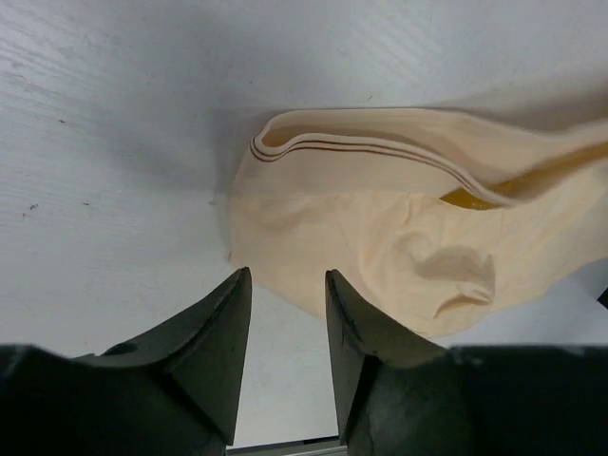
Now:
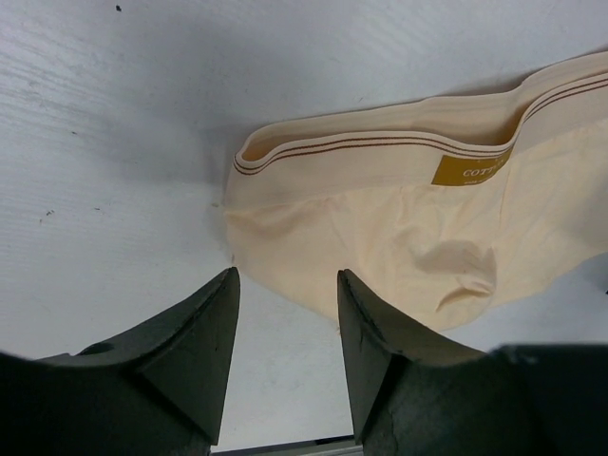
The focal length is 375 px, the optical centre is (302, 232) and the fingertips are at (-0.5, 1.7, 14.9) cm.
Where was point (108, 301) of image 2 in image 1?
[95, 301]
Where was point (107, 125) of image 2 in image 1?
[99, 114]
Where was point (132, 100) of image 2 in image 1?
[127, 88]
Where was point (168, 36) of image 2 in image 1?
[168, 20]
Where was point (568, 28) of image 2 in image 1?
[586, 31]
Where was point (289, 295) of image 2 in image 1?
[288, 296]
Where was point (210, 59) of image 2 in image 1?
[213, 47]
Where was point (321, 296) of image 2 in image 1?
[319, 298]
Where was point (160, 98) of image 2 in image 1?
[157, 87]
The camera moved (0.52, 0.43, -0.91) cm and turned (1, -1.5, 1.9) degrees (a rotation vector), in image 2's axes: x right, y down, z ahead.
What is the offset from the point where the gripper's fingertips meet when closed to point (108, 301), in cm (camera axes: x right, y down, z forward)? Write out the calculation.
Same point in image 1: (95, 301)
Lens distortion: small
Without the rotation = (95, 301) rotated by (-1, 1.5, -1.9) degrees = (109, 313)
Shift in y = 313 - 301 = 12 px
Pixels from centre = 313 - 232 = 81 px
Depth = (focal length * move down - pixels from centre * move ahead) / shift = (375 * 0.43 - 81 * (-0.91)) / 12 = (161.25 - (-73.71)) / 12 = 234.96 / 12 = 19.6 cm
Right of the camera = (x - centre x) * depth / focal length = (108 - 302) * 19.6 / 375 = -10.1 cm
Down from the camera = (y - centre y) * depth / focal length = (301 - 232) * 19.6 / 375 = 3.6 cm
From the fingertips = (right, down, depth) - fingertips = (-10.1, 3.6, 19.6) - (-0.5, 1.7, 14.9) = (-9.6, 1.9, 4.7) cm
If I closed now, would that point be between the fingertips? no
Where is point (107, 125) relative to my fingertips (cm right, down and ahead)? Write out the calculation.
Same point in image 1: (99, 114)
Lens distortion: small
Without the rotation = (99, 114) rotated by (-1, 1.5, -1.9) degrees = (109, 129)
Shift in y = 129 - 125 = 4 px, too small to triangulate
Depth ≈ 14.8 cm
Right of the camera = (x - centre x) * depth / focal length = (107 - 302) * 14.8 / 375 = -7.7 cm
Down from the camera = (y - centre y) * depth / focal length = (125 - 232) * 14.8 / 375 = -4.2 cm
From the fingertips = (right, down, depth) - fingertips = (-7.7, -4.2, 14.8) - (-0.5, 1.7, 14.9) = (-7.2, -5.9, -0.1) cm
If I closed now, would that point be between the fingertips? no
